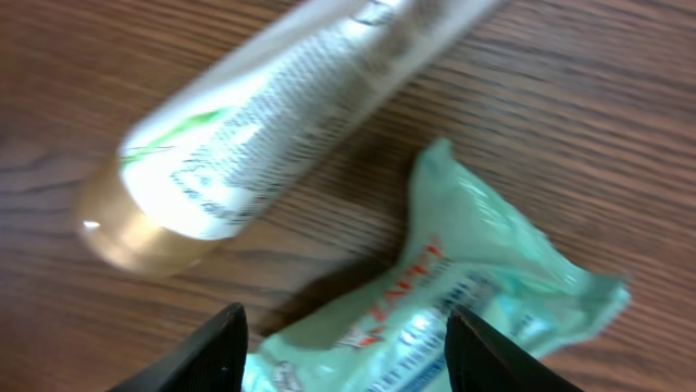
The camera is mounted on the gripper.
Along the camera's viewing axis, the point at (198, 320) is 17 cm out.
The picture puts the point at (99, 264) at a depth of 17 cm.
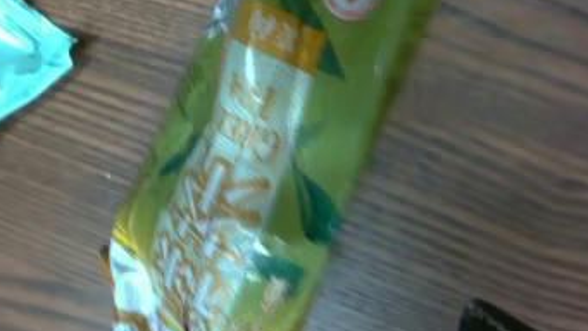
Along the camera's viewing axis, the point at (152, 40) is 16 cm out.
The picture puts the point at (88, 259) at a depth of 19 cm.
